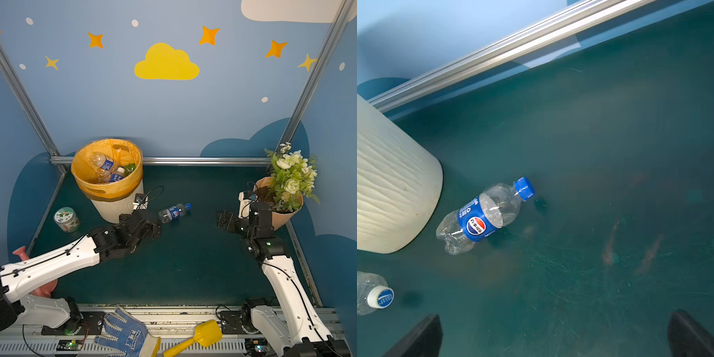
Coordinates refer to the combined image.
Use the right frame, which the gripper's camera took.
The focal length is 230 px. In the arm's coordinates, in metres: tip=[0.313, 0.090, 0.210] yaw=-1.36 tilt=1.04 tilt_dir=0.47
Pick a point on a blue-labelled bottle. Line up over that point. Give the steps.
Blue-labelled bottle: pixel (483, 216)
Spot straight below the gripper: (624, 337)
Error right in the picture: about -0.164 m
Error up in the picture: about 0.140 m
Picture right, in the arm's axes = (cos(yaw), sin(yaw)) = (cos(-1.36), sin(-1.36)) = (0.209, -0.978)
Picture up, in the arm's axes = (-sin(yaw), cos(yaw)) = (0.978, 0.209)
Move = error right * picture right + error up * picture up = -0.164 * (0.209, -0.978) + 0.140 * (0.978, 0.209) = (0.103, 0.190) m
Goal = tip + move = (0.313, 0.090) + (0.103, 0.190) = (0.416, 0.280) m
Distance to move = sqrt(0.103^2 + 0.190^2) = 0.216 m
Lined up already (within 0.02 m)? 0.216 >= 0.02, so no
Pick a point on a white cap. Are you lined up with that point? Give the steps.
White cap: pixel (380, 298)
Spot straight below the gripper: (624, 337)
Error right in the picture: about -0.370 m
Error up in the picture: about 0.052 m
Picture right, in the arm's axes = (cos(yaw), sin(yaw)) = (cos(-1.36), sin(-1.36)) = (0.209, -0.978)
Picture up, in the arm's axes = (-sin(yaw), cos(yaw)) = (0.978, 0.209)
Move = error right * picture right + error up * picture up = -0.370 * (0.209, -0.978) + 0.052 * (0.978, 0.209) = (-0.026, 0.373) m
Goal = tip + move = (0.313, 0.090) + (-0.026, 0.373) = (0.287, 0.463) m
Distance to move = sqrt((-0.026)^2 + 0.373^2) = 0.374 m
Lined up (within 0.02 m)? 0.374 >= 0.02, so no
